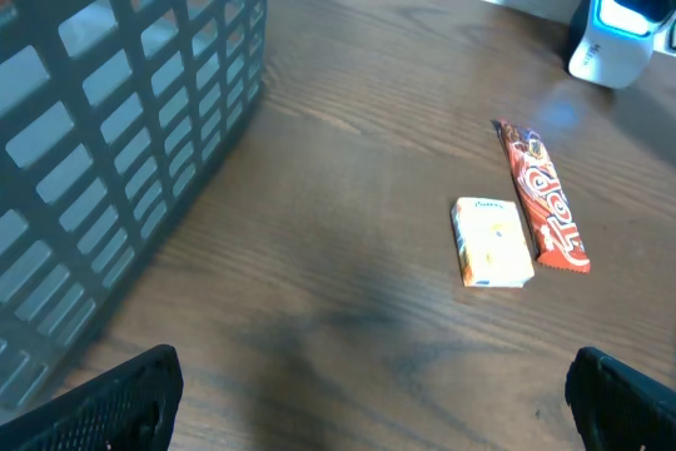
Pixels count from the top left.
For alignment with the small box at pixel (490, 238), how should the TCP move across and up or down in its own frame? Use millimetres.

Move the gripper 97 millimetres right and 84 millimetres down.

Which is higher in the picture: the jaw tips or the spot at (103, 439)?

The jaw tips are higher in the picture.

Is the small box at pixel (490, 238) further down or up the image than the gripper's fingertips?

In the image, the small box at pixel (490, 238) appears further up.

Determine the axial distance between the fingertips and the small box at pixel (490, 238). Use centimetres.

About 22.5 centimetres along the axis.

